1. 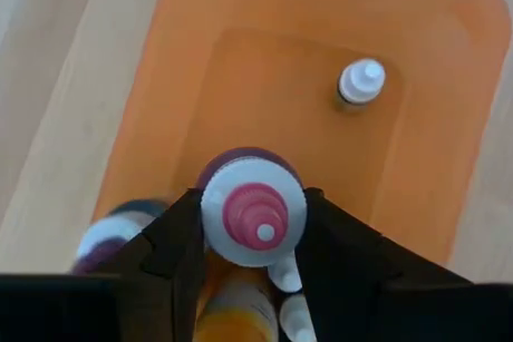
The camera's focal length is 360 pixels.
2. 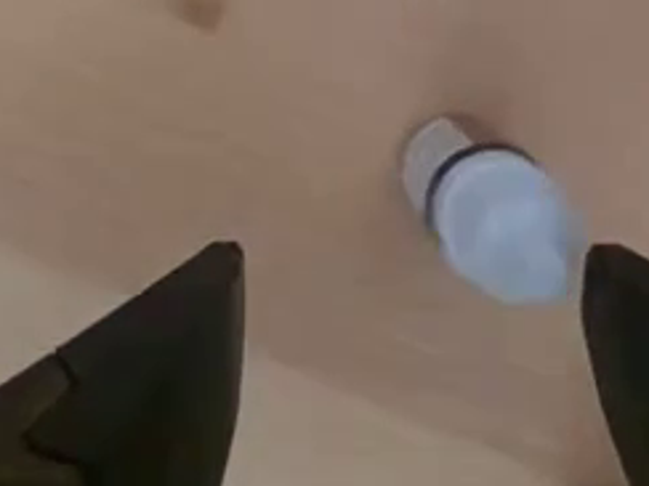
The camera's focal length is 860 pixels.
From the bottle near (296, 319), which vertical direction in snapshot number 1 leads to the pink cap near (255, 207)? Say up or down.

up

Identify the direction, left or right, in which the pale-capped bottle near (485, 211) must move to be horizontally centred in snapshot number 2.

left

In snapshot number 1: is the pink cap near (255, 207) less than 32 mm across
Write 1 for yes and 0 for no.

1

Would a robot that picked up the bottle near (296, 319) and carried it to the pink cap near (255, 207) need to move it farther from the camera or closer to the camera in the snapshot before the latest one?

closer

